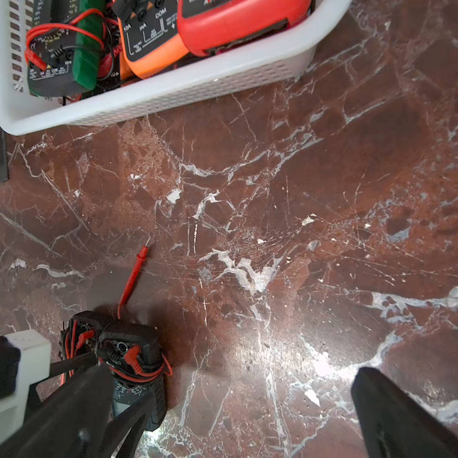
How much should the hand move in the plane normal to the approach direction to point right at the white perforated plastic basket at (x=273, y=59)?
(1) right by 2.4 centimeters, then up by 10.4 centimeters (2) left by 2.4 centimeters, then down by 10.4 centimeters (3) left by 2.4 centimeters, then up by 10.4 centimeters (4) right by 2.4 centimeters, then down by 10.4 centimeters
1
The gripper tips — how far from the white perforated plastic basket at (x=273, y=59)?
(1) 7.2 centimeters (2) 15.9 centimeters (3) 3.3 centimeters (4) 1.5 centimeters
2
